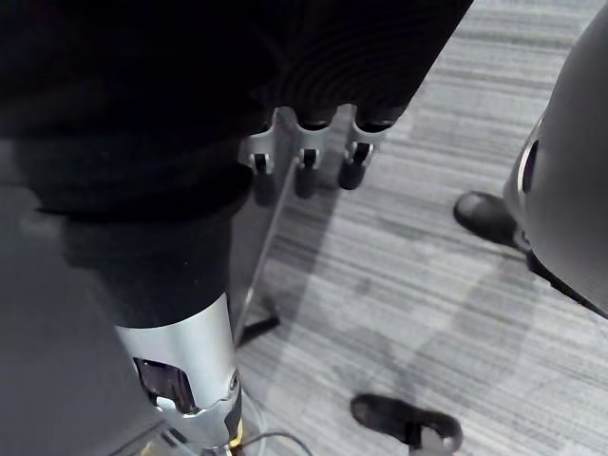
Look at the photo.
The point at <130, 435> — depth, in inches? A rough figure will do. 11 in
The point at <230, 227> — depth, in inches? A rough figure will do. 3 in
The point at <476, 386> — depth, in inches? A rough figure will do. 19 in
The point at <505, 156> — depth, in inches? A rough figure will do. 18 in
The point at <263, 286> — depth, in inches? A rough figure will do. 25 in
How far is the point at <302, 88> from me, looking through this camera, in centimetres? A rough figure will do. 6 cm
